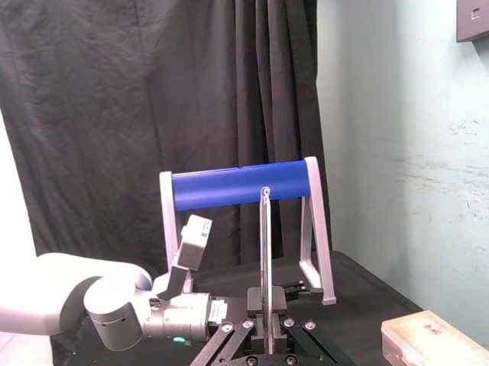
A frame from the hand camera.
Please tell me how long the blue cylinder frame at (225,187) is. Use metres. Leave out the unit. 0.255
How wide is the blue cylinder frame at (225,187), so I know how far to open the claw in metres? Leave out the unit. 0.066
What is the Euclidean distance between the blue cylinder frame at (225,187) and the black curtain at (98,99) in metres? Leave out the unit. 0.971
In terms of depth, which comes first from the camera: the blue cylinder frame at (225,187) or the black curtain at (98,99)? blue cylinder frame
